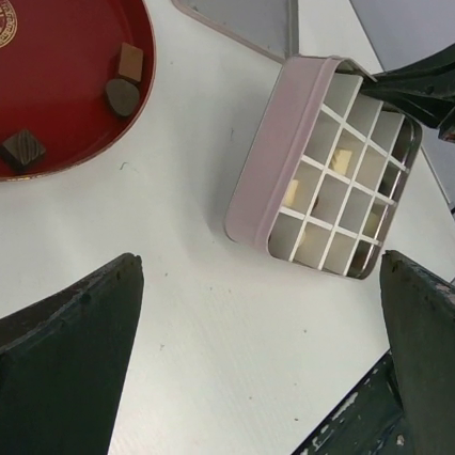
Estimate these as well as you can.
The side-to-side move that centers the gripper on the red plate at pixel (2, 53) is 209 mm left.
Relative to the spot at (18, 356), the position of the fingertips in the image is higher.
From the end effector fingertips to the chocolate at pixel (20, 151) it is 269 mm.
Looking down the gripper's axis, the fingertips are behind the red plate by 248 mm.
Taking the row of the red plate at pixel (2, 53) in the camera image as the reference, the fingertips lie below it.
